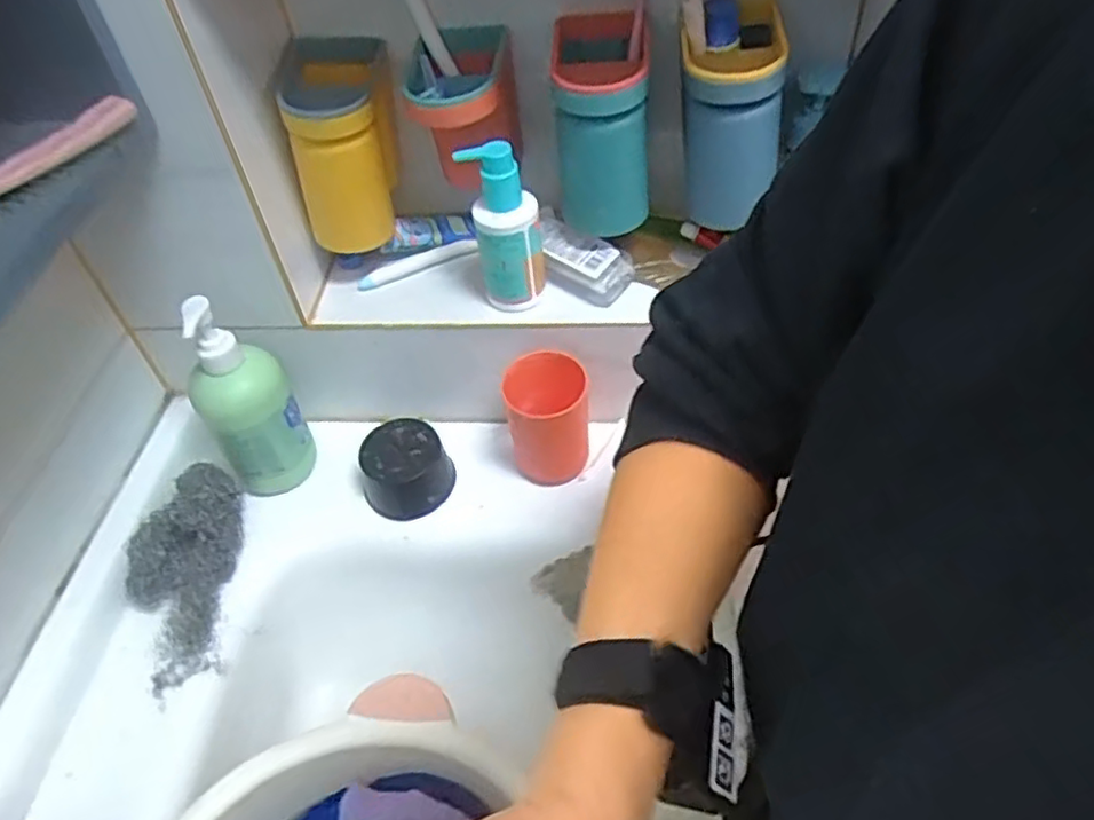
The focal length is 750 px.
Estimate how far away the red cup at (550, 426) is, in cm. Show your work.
Edge pixels: (543, 350), (546, 485)
Physical size ≈ 11.1 cm
Size in the image = √((546 - 543)² + (485 - 350)²) = 135 px
Depth = focal length × physical size / size in the image = 750 × 11.1 / 135 = 61.7 cm
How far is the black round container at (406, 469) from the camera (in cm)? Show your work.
Edge pixels: (405, 417), (405, 521)
Physical size ≈ 8.7 cm
Size in the image = 521 - 417 = 104 px
Depth = focal length × physical size / size in the image = 750 × 8.7 / 104 = 62.7 cm
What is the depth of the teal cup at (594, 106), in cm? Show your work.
Edge pixels: (600, 11), (600, 237)
Physical size ≈ 17.0 cm
Size in the image = 237 - 11 = 226 px
Depth = focal length × physical size / size in the image = 750 × 17.0 / 226 = 56.4 cm
